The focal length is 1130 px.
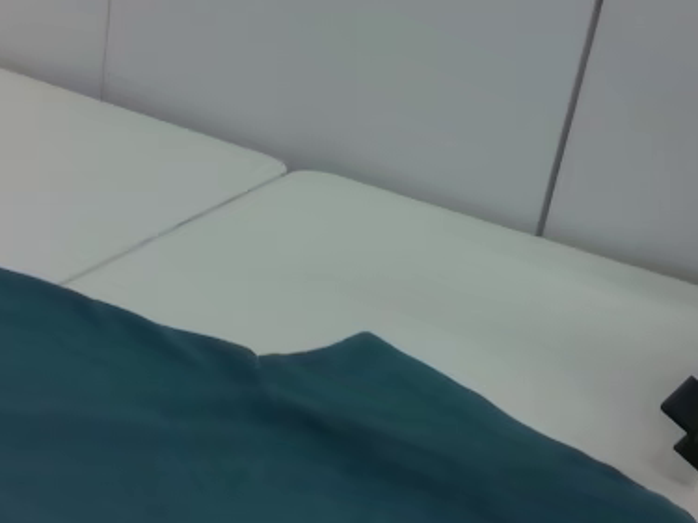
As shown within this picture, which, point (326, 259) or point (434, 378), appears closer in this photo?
point (434, 378)

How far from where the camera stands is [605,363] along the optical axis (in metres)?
0.635

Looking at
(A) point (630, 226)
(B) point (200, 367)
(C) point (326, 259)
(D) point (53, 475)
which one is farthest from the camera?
(A) point (630, 226)

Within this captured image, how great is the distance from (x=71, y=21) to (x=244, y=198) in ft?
0.872

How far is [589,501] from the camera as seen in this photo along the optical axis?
0.477 meters

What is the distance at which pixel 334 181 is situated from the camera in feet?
2.749

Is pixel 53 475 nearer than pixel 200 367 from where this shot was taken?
Yes

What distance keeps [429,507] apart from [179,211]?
1.077ft

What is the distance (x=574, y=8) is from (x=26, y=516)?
0.535 m

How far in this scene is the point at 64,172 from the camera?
0.751 metres

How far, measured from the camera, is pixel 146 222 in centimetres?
69.7

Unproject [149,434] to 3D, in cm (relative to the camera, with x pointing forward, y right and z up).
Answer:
(45.7, -8.1, -7.0)

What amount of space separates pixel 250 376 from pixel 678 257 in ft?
1.320

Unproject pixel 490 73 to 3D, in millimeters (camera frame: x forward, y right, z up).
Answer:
(817, 101, 135)

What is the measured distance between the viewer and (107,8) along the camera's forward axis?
0.905 metres

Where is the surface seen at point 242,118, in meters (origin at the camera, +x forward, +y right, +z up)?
(0.893, -0.084, 0.114)

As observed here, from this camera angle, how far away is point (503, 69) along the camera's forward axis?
0.814m

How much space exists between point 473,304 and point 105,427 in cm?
27.9

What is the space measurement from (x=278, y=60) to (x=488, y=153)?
176 millimetres

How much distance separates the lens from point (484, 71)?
81.8 cm

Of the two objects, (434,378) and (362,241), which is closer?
(434,378)

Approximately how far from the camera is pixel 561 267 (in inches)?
29.91

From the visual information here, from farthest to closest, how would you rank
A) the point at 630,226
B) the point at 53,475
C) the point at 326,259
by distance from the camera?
1. the point at 630,226
2. the point at 326,259
3. the point at 53,475
